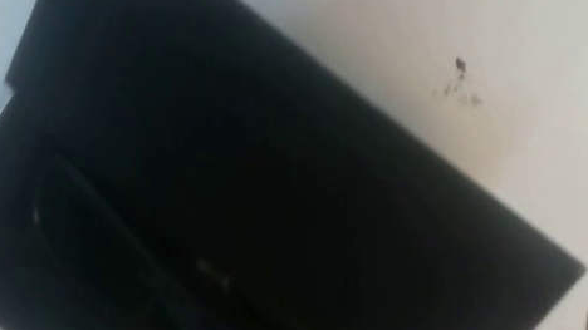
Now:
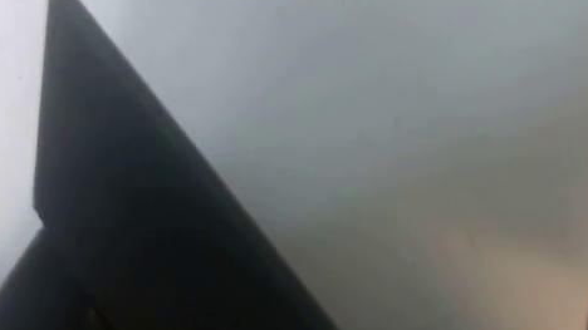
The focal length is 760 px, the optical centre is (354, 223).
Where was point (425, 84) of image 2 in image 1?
[289, 14]
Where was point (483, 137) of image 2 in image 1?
[327, 46]
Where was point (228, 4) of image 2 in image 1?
out of view
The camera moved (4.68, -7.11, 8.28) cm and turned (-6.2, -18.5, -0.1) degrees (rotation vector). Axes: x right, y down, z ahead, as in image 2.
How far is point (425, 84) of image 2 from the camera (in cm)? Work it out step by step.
In image 1: (289, 14)
Lens distortion: small
With the camera's turn undone = (289, 14) rotated by (6.2, 18.5, 0.1) degrees = (541, -85)
Disparity in y = -85 - 84 = -169 px
Pixels from centre = -85 - 223 = -308 px
Depth = (focal length × move down - pixels from centre × move ahead) / disparity = (760 × (-7.11) - (-308) × 8.28) / (-169) = (-5403.6 - (-2550.24)) / (-169) = -2853.36 / (-169) = 16.9 cm
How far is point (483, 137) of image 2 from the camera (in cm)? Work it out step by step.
In image 1: (327, 46)
Lens distortion: small
With the camera's turn undone = (327, 46) rotated by (6.2, 18.5, 0.1) degrees = (583, -54)
Disparity in y = -54 - 137 = -191 px
Pixels from centre = -54 - 223 = -277 px
Depth = (focal length × move down - pixels from centre × move ahead) / disparity = (760 × (-7.11) - (-277) × 8.28) / (-191) = (-5403.6 - (-2293.56)) / (-191) = -3110.04 / (-191) = 16.3 cm
